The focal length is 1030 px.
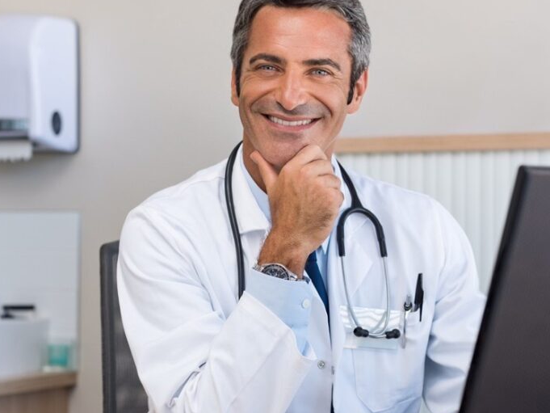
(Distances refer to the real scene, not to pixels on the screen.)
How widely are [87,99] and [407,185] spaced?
1.07 meters

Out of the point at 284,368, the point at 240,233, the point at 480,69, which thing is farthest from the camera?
the point at 480,69

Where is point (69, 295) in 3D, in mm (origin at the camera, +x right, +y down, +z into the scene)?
(-636, 275, 3171)

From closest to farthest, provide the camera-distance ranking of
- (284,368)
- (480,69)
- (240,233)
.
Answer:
(284,368) < (240,233) < (480,69)

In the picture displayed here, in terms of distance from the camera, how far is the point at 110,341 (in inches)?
75.1

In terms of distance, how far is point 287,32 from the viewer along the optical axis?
1717mm

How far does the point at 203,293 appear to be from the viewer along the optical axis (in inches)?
61.5

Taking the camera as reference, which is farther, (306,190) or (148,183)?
(148,183)

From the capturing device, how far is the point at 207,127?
10.00ft

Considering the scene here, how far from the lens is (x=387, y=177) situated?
2762 mm

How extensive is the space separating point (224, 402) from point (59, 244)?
6.37 ft

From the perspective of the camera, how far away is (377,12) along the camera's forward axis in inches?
114

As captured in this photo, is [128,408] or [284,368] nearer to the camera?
[284,368]

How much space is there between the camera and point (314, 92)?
175 centimetres

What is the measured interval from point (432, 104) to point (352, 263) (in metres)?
1.25

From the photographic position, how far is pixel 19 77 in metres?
2.99

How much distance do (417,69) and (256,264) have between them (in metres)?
1.54

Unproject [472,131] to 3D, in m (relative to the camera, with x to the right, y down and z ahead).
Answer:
(0.53, -0.20, 2.81)

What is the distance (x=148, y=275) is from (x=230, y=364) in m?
0.27

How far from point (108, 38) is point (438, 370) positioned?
1.84 metres

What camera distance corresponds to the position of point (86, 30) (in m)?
3.19

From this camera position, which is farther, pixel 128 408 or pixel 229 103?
pixel 229 103

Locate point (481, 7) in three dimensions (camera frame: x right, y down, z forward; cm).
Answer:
(55, -53, 281)
